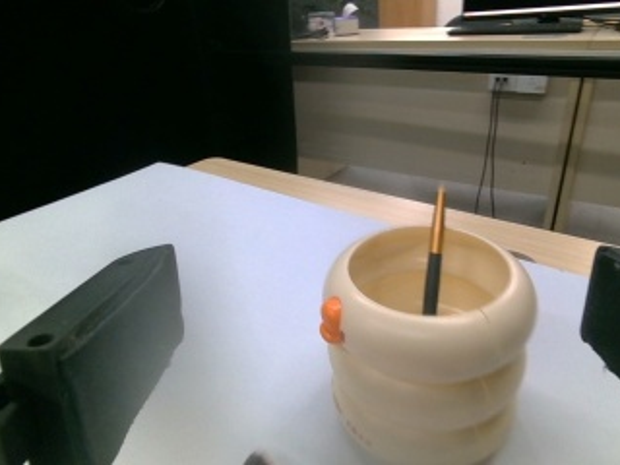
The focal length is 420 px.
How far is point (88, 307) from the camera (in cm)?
6.6
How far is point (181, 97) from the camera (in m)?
1.518
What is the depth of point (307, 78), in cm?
172.5
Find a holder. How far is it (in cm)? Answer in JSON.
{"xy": [429, 340], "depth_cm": 17.0}
